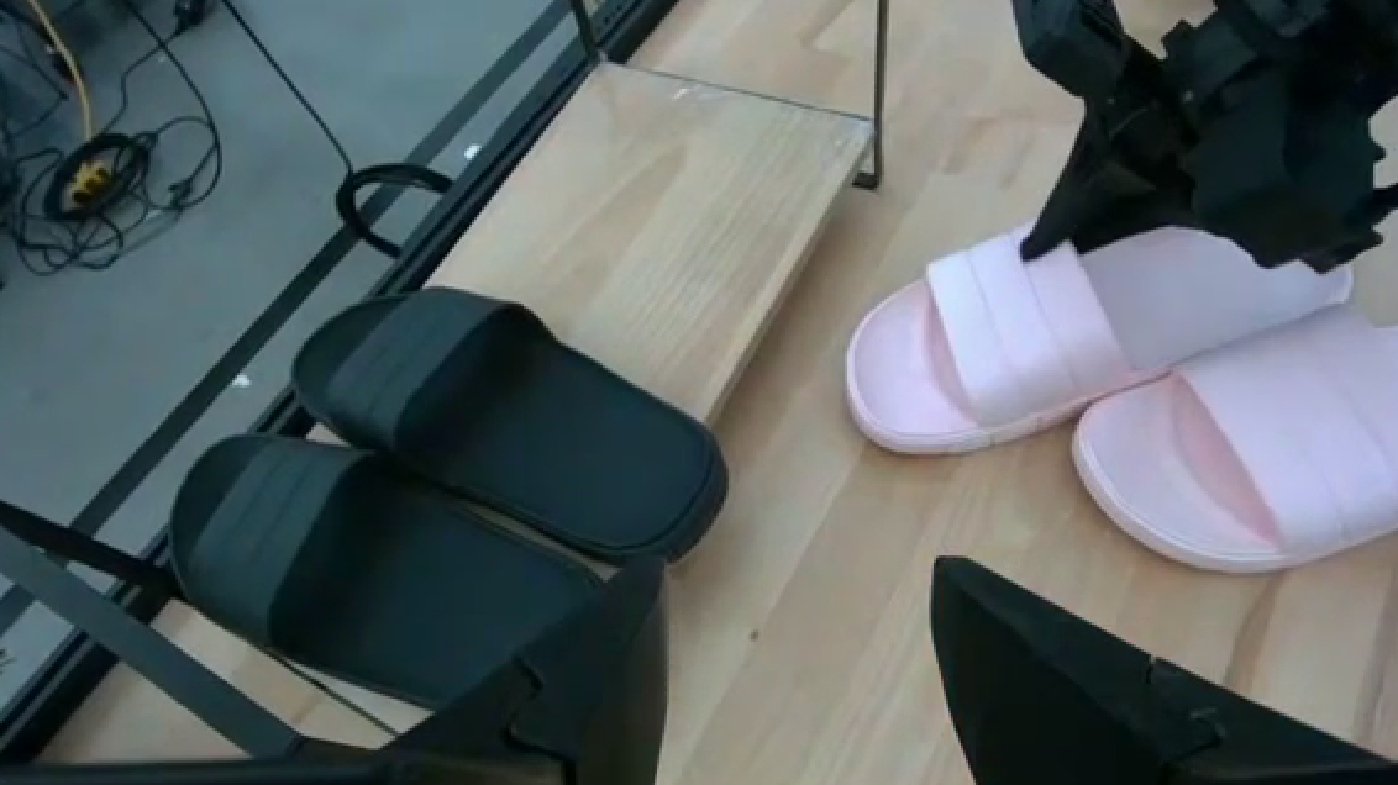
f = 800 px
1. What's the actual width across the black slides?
Somewhere near 3.4 inches.
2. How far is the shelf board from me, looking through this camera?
I'd say 18.0 inches.
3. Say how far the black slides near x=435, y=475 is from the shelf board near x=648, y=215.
Best guess: 7.7 inches.
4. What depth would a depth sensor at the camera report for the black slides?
It's about 14.1 inches away.
